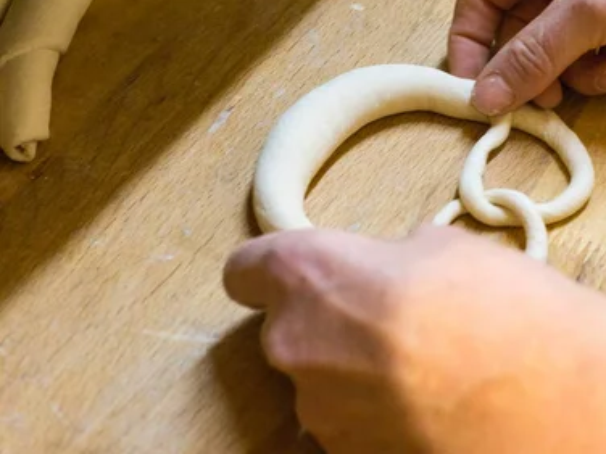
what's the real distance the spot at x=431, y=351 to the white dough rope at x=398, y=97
19.7 centimetres
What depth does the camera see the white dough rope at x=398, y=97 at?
71.6 centimetres
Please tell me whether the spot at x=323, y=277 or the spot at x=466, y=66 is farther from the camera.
the spot at x=466, y=66
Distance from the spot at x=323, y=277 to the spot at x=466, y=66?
19.0 centimetres
